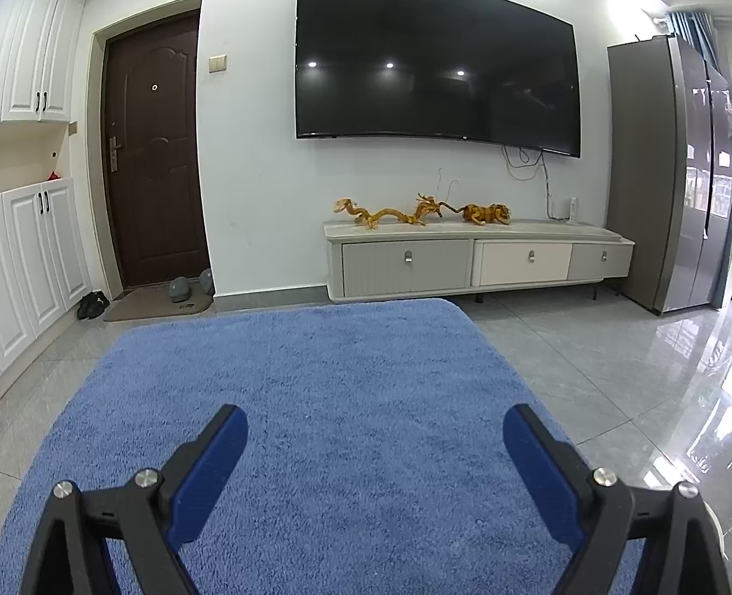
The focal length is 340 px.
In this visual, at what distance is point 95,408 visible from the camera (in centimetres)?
29.3

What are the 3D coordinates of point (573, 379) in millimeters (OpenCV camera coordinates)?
(761, 295, 1039)

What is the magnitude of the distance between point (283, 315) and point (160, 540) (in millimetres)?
468

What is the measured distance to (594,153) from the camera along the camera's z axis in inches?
64.68

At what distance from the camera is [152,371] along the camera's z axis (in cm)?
36.8

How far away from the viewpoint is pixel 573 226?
168.0 centimetres

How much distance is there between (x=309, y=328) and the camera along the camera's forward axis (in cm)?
46.1

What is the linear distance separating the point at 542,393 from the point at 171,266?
7.613ft

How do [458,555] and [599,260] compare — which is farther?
[599,260]

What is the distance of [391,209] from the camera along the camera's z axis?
1.490 m

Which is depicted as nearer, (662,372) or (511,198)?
(662,372)

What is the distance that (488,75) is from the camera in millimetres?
1334

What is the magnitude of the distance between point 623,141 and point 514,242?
121.6 cm

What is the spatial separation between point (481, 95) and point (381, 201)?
0.750 metres

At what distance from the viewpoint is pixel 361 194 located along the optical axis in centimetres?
154.0

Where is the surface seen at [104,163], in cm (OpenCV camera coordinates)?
(-187.2, -97.7, 172.3)

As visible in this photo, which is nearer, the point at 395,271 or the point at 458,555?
the point at 458,555

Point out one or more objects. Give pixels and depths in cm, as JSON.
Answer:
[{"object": "TV cabinet", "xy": [480, 266], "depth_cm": 147.7}]
